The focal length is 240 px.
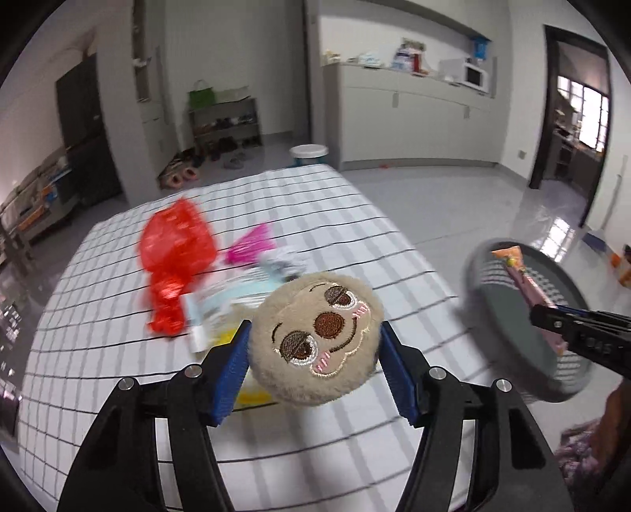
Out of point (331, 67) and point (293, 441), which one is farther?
point (331, 67)

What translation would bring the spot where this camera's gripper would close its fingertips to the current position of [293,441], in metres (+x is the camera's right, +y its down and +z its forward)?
(-0.018, 0.107, 0.024)

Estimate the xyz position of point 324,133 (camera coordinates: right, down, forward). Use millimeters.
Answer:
(69, -1051, 1752)

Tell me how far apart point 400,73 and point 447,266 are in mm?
1404

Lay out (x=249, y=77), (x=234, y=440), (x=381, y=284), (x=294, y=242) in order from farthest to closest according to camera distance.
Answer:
1. (x=249, y=77)
2. (x=294, y=242)
3. (x=381, y=284)
4. (x=234, y=440)

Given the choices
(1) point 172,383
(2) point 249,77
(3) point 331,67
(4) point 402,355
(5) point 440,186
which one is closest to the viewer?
(1) point 172,383

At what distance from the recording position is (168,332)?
21.9 centimetres

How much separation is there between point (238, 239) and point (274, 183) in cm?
20.8

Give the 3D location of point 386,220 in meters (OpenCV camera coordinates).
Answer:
(0.116, -0.071, 0.381)

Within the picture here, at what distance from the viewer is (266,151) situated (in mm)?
2311

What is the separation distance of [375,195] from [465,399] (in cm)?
146.2

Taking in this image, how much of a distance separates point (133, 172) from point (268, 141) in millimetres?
1672

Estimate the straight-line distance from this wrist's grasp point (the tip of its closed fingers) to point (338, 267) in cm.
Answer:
17.7

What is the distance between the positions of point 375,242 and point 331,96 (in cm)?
158.9

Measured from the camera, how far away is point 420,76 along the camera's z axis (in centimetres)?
128.0

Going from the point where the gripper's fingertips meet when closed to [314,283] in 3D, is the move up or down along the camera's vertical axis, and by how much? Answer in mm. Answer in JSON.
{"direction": "up", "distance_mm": 25}

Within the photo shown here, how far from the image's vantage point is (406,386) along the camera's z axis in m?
0.071

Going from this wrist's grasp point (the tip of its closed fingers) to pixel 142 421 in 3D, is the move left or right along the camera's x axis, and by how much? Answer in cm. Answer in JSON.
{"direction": "left", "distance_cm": 5.3}

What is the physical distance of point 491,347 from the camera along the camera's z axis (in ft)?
0.611

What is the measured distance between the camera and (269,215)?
40.9cm

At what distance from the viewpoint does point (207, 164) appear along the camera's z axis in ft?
7.155

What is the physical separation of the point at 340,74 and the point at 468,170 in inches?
58.93

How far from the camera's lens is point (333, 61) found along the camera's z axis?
1314mm

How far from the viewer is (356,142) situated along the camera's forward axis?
61.62 inches

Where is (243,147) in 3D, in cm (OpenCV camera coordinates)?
(-85.8, -137.5, 253.1)

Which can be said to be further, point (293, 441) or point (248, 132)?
point (248, 132)

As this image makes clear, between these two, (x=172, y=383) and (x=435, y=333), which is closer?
(x=172, y=383)
